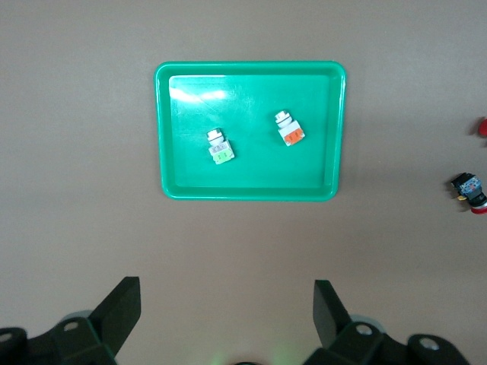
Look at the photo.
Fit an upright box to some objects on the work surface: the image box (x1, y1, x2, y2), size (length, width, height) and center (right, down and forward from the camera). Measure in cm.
green plastic tray: [154, 61, 346, 202]; [33.5, 25.2, 2.3]; [1.0, -9.0, 55.3] cm

